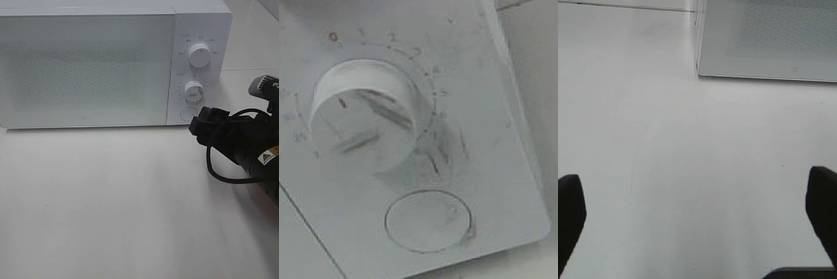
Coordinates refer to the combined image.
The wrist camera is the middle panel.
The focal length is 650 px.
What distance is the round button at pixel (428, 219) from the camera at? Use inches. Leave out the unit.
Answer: 10.5
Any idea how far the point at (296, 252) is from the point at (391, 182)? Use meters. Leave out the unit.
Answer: 0.057
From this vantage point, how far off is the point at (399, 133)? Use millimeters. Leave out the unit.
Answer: 219
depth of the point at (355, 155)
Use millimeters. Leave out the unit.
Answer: 224
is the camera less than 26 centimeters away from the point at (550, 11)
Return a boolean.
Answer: False
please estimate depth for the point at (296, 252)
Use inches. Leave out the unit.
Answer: 10.9
